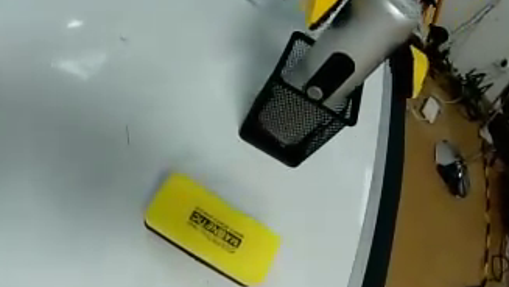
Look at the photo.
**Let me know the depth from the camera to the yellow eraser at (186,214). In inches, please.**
Depth: 10.1 in.

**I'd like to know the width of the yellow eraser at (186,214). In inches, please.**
Approximately 1.9 in.

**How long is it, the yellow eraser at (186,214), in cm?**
close to 11.0 cm

